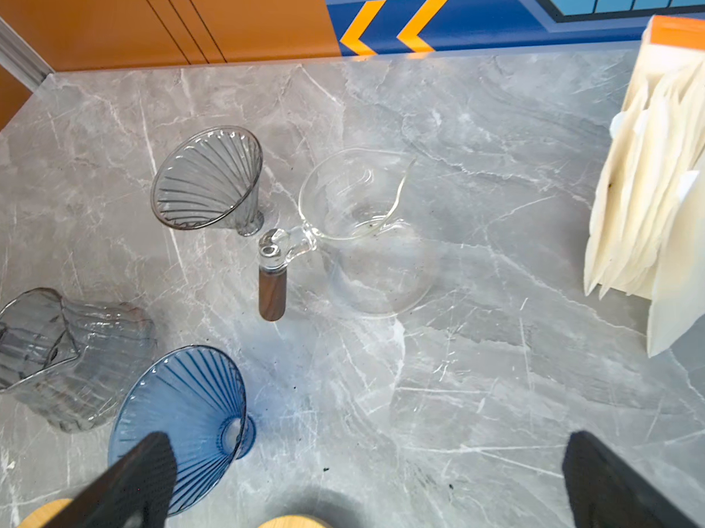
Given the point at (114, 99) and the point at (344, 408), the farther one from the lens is the point at (114, 99).
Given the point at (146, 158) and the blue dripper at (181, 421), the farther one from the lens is the point at (146, 158).
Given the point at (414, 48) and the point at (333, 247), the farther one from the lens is the point at (414, 48).
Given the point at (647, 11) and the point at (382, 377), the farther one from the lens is the point at (647, 11).
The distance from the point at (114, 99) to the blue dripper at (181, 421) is 530mm.
